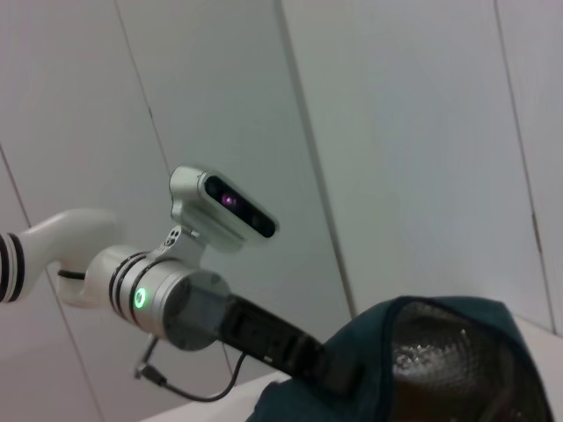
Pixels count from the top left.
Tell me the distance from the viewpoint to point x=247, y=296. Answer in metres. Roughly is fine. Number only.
1.47

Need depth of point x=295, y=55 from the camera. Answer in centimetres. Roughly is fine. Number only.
128

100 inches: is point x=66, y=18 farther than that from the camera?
No

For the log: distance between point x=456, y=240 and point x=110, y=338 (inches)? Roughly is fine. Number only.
41

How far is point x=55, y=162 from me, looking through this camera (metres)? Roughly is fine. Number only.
1.34

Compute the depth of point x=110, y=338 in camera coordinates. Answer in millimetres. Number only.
1464

